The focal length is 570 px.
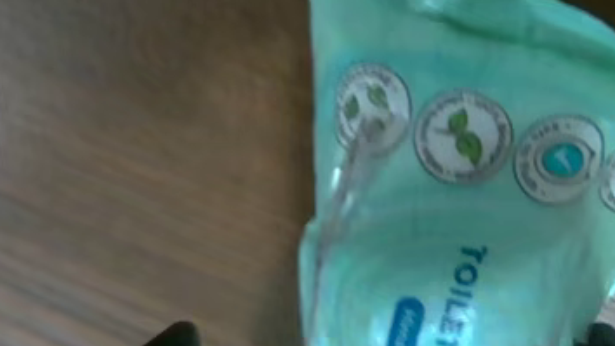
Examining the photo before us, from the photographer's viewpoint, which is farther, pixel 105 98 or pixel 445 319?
pixel 105 98

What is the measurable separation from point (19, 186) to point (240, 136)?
0.203 ft

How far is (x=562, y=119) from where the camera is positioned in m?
0.08

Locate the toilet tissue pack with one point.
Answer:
(492, 237)

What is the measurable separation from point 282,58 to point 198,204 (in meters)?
0.04

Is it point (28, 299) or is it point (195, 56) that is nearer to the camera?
point (195, 56)

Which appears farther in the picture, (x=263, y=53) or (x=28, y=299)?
(x=28, y=299)

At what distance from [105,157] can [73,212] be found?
1.9 cm

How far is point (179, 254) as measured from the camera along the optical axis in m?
0.15

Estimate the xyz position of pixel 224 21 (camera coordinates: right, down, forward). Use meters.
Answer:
(-0.018, -0.033, 0.126)

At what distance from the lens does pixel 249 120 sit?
0.431ft

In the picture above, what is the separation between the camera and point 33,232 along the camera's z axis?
157mm

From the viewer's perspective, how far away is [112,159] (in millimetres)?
144

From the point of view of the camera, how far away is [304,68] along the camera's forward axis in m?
0.12

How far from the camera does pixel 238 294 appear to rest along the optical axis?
0.15 m

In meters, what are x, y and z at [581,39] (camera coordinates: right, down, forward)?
(0.042, -0.020, 0.080)

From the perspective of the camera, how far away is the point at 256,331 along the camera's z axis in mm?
149
